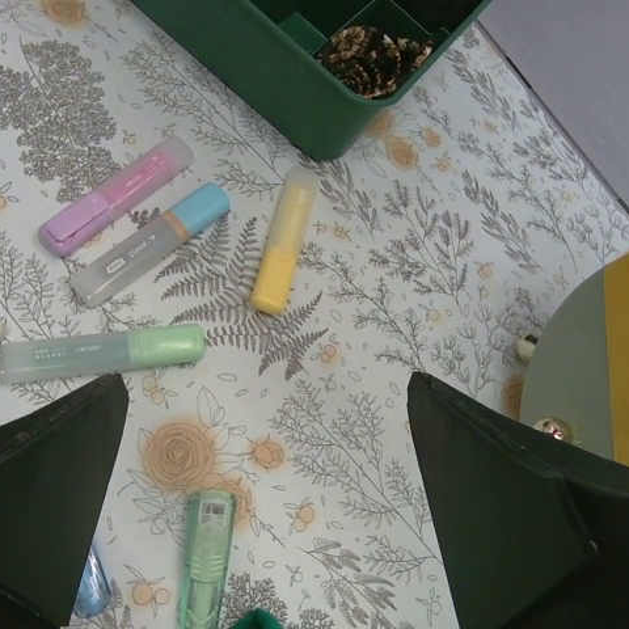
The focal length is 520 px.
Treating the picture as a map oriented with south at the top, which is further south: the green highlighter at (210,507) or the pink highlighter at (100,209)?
the pink highlighter
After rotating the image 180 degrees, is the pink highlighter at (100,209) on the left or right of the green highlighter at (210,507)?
right
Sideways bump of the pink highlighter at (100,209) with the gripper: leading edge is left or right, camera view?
left
